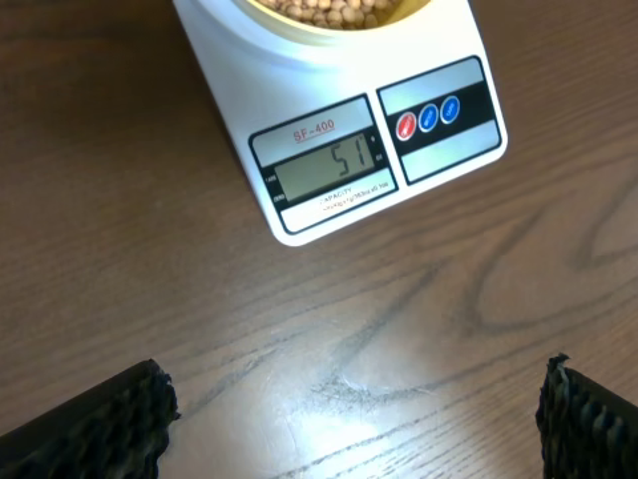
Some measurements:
Q: How far in front of the end effector tip, along its axis, is the scale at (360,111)? Tell me briefly.
A: Roughly 165 millimeters ahead of the tips.
Q: gripper axis vs the scale: inside 20 millimeters? (Y/N)
A: N
